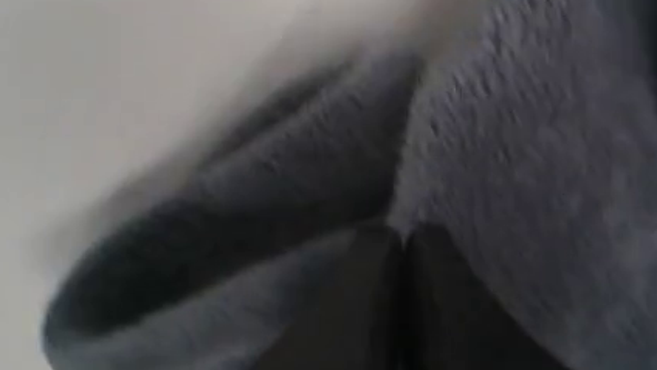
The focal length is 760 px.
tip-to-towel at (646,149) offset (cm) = 5.3 right, 0.9 up and 4.7 forward
